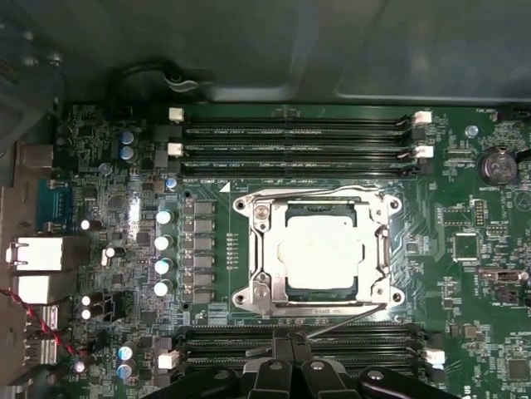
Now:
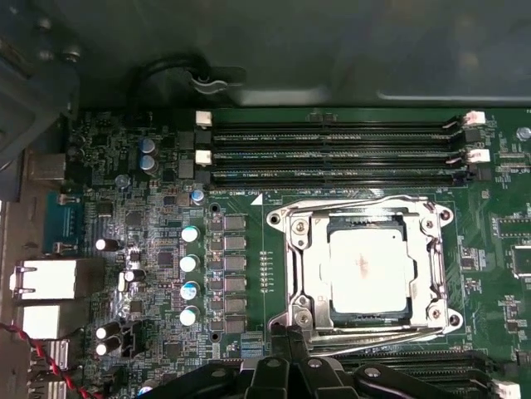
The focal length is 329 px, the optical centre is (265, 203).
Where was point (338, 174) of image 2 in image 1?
[298, 166]
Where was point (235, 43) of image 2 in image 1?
[198, 50]
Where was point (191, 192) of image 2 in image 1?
[165, 180]
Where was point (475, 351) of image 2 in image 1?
[414, 324]
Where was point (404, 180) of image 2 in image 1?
[358, 172]
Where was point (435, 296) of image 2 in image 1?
[380, 275]
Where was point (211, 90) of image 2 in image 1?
[183, 88]
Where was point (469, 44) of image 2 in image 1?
[405, 54]
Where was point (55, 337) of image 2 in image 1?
[45, 302]
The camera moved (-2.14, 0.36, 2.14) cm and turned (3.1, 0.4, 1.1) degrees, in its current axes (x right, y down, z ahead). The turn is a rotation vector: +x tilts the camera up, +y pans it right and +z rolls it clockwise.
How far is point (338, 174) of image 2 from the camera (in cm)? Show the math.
In image 1: (298, 166)
Lens distortion: small
With the camera's turn undone = (298, 166) rotated by (-3.1, -0.4, -1.1) degrees = (295, 183)
Disparity in x = 295 - 338 = -43 px
Pixels from centre = 295 - 265 = 30 px
Depth = (focal length * move right - pixels from centre * move ahead) / disparity = (329 * (-2.14) - 30 * 2.14) / (-43) = (-704.06 - 64.2) / (-43) = -768.26 / (-43) = 17.9 cm
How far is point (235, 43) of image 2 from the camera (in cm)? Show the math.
In image 1: (198, 50)
Lens distortion: small
With the camera's turn undone = (198, 50) rotated by (-3.1, -0.4, -1.1) degrees = (194, 72)
Disparity in x = 194 - 235 = -41 px
Pixels from centre = 194 - 265 = -71 px
Depth = (focal length * move right - pixels from centre * move ahead) / disparity = (329 * (-2.14) - (-71) * 2.14) / (-41) = (-704.06 - (-151.94)) / (-41) = -552.12 / (-41) = 13.5 cm
